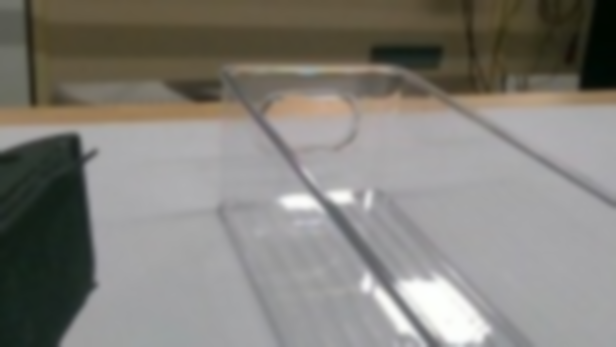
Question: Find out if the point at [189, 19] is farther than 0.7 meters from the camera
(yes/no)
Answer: yes

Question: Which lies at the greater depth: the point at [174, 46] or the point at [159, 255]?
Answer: the point at [174, 46]

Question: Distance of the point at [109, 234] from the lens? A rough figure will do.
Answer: roughly 0.31 meters

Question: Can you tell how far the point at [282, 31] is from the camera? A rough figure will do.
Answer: roughly 1.57 meters

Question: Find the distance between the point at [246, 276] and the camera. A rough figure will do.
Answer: roughly 0.28 meters

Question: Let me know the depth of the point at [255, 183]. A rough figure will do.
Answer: roughly 0.32 meters

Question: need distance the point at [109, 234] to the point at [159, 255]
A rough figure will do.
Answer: roughly 0.03 meters

